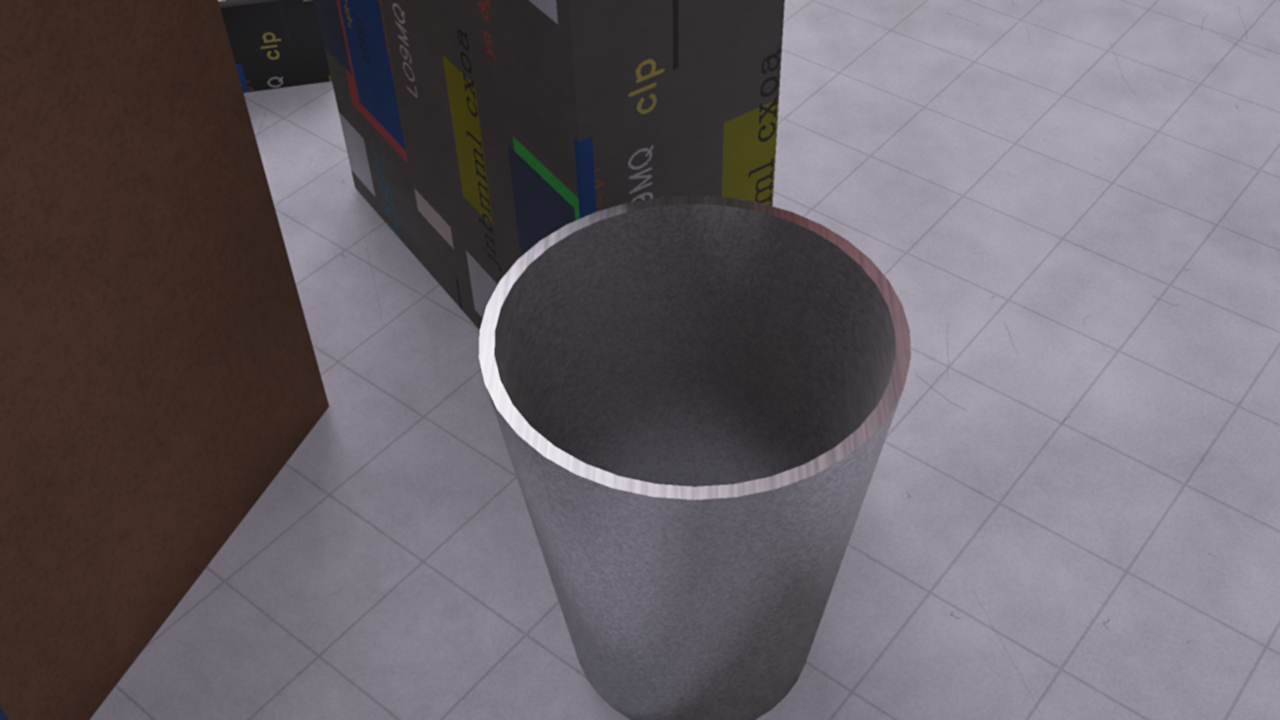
1. I'd like to know the distance between the cup at (694,398) and the spot at pixel (563,470). A rough figure will do.
The real-world distance between the cup at (694,398) and the spot at pixel (563,470) is approximately 9 centimetres.
2. Does the cup at (694,398) lie beyond 60 centimetres of the camera?
No
3. Which of the spot at pixel (612,204) or the spot at pixel (1196,67) is the shorter distance from the camera?
Between the spot at pixel (612,204) and the spot at pixel (1196,67), the one that comes first in depth is the spot at pixel (612,204).
4. Order the spot at pixel (563,470) and the spot at pixel (227,246) by distance to the camera: which is closest?
Comparing how far the spot at pixel (563,470) and the spot at pixel (227,246) are from the camera, the nearer is the spot at pixel (563,470).
5. Would you say the spot at pixel (348,351) lies more than 30 centimetres from where the camera is?
Yes
